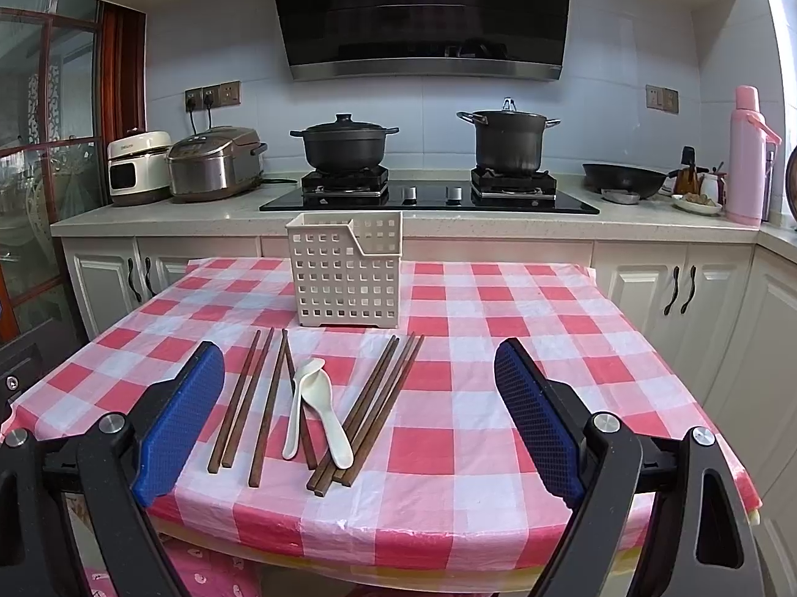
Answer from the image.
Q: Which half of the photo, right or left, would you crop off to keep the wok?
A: left
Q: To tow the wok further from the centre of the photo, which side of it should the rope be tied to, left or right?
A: right
